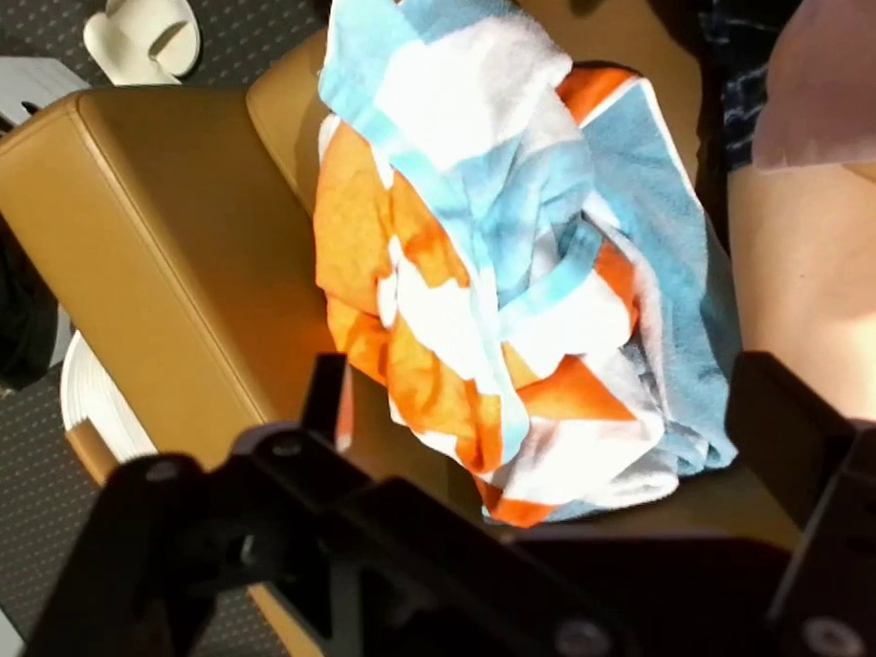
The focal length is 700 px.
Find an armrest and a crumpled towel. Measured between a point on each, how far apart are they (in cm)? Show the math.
Armrest: at (112, 266), depth ≈ 49.5 cm
Crumpled towel: at (476, 207), depth ≈ 55.4 cm
Gap in the image plane ≈ 26.7 cm
Depth gap = 55.4 − 49.5 = 5.9 cm
Straight-line distance = √(gap in the image plane² + depth gap²) = √(26.7² + 5.9²) = 27.3 cm
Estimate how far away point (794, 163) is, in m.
0.329
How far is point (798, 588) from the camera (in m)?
0.075
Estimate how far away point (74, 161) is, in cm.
47.8
